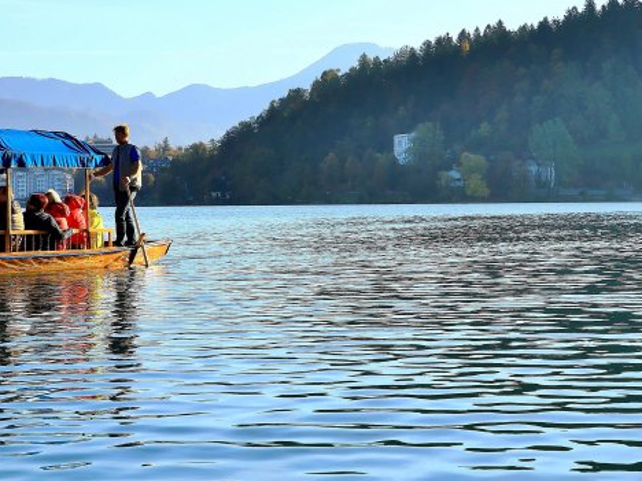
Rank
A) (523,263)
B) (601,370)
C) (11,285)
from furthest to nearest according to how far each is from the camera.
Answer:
(523,263)
(11,285)
(601,370)

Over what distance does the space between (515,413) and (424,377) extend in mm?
3656

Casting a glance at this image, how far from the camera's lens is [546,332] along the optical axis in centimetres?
2681

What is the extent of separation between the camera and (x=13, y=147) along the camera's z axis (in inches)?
1881

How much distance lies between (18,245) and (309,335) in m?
22.5

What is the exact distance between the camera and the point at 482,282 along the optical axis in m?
42.3

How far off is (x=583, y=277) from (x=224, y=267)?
16132 mm

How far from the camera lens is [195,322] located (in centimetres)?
3001

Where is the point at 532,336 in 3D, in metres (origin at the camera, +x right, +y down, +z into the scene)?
(4.06, 1.84, 26.08)

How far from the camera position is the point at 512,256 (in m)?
59.2

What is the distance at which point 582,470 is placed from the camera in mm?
13077

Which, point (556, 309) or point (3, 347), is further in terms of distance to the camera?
point (556, 309)

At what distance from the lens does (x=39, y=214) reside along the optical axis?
47.7 meters

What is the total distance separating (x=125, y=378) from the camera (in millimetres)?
20603

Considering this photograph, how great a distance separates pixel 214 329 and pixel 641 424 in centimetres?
1387

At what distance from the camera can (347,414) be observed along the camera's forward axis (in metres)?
16.9

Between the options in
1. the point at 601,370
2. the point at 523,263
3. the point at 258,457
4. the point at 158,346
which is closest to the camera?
the point at 258,457

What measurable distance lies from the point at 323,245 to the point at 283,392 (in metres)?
56.4

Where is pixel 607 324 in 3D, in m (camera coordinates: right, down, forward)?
(5.98, 1.75, 28.39)

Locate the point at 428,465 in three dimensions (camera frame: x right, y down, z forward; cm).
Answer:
(106, 221, 1351)

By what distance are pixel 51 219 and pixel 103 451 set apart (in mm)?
33345

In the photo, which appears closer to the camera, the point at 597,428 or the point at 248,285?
the point at 597,428

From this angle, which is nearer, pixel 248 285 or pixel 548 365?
pixel 548 365
